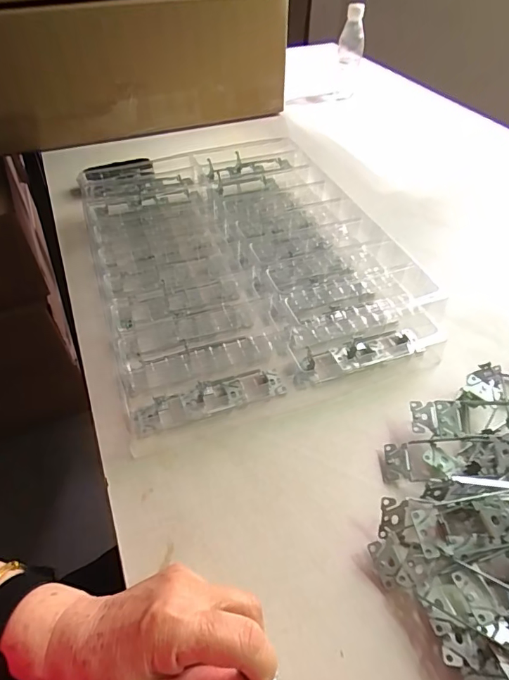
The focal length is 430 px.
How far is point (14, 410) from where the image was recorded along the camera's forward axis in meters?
1.14

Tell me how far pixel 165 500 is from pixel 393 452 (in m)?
0.20

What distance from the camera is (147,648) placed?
0.24m

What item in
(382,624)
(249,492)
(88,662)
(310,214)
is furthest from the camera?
(310,214)

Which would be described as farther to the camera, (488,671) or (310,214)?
(310,214)

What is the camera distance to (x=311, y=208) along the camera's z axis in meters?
0.59

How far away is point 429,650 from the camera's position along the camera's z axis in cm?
29.6

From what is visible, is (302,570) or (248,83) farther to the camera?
(248,83)

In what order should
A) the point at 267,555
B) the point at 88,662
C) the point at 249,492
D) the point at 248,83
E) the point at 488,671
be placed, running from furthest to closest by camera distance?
the point at 248,83
the point at 249,492
the point at 267,555
the point at 488,671
the point at 88,662

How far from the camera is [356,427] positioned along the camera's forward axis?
41.3 cm

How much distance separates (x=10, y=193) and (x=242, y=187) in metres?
0.52

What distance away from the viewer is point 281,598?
0.32 metres

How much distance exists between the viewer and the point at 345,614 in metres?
0.31

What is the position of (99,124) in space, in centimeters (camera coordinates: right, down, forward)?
(-31.1, -43.1, 87.1)

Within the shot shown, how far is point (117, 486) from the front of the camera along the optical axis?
376 mm

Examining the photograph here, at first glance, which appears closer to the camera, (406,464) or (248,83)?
(406,464)

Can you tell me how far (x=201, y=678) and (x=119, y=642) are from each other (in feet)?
0.18

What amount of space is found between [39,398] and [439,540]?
1082mm

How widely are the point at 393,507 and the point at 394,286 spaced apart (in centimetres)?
27.0

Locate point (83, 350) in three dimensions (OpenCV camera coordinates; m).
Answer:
(-0.194, 0.012, 0.491)

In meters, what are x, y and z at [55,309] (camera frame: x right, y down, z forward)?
(-0.461, -0.071, 1.006)

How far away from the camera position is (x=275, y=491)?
374 millimetres

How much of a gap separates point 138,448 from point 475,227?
1.811ft
